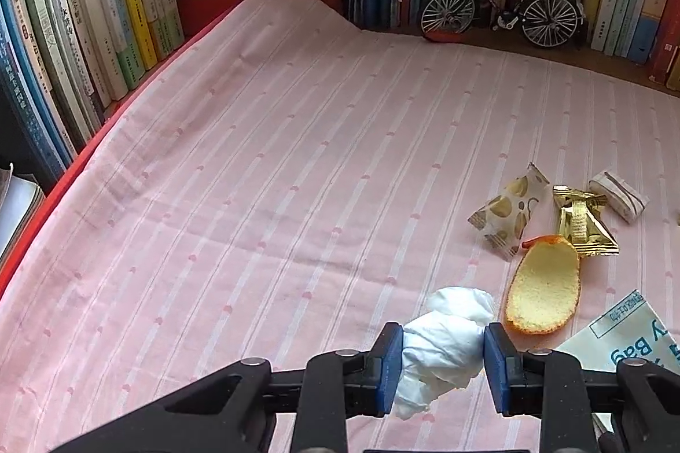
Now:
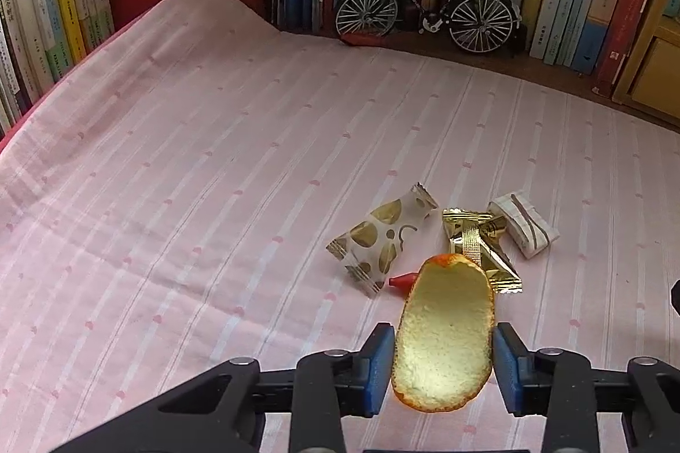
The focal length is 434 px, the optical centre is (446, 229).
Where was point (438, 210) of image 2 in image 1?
[550, 186]
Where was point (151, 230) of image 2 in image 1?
[283, 215]
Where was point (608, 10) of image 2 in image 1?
[659, 6]
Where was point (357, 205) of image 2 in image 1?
[480, 184]
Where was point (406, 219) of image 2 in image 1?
[532, 193]
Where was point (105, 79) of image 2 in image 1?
[198, 77]
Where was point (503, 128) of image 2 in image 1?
[585, 115]
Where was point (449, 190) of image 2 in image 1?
[553, 169]
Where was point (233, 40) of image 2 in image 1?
[319, 39]
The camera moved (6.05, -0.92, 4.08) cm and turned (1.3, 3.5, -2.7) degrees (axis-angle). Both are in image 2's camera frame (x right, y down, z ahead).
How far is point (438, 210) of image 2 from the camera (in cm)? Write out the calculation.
In image 1: (550, 186)
Lens distortion: small
With the camera's turn undone = (550, 186) rotated by (-1.3, -3.5, 2.7) degrees = (524, 201)
Parallax in x = 524 - 438 = 86 px
Pixels from centre = 524 - 446 = 78 px
Depth = (focal length · move right - pixels from centre · move ahead) / parallax = (434 · 6.05 - 78 · 4.08) / 86 = (2625.7 - 318.24) / 86 = 2307.46 / 86 = 26.8 cm
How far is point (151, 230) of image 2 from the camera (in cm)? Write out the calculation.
In image 1: (283, 215)
Lens distortion: too large to triangulate
Depth ≈ 22.6 cm
